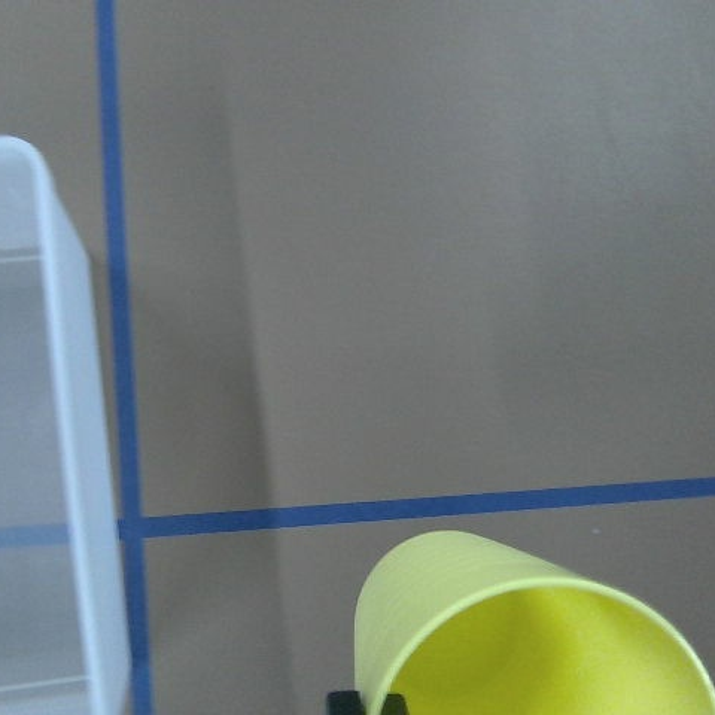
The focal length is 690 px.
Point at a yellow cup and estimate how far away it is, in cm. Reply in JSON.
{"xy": [522, 644], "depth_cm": 22.9}
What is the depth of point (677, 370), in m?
0.381
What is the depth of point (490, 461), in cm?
36.5
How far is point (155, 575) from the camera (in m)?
0.342
